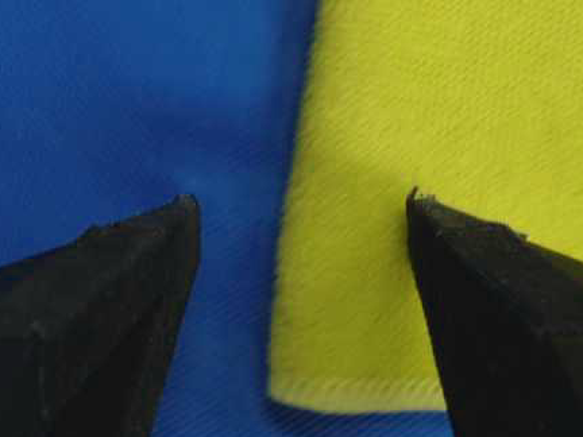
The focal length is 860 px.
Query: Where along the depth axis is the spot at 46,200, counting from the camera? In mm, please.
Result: 156 mm
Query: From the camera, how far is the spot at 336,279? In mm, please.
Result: 158 mm
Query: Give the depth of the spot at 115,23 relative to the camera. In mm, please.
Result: 158 mm
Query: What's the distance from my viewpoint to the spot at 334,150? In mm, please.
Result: 159 mm
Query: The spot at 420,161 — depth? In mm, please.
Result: 161 mm
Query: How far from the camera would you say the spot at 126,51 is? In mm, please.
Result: 158 mm
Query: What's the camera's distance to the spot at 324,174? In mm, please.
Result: 158 mm
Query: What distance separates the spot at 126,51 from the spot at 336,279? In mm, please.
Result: 57 mm
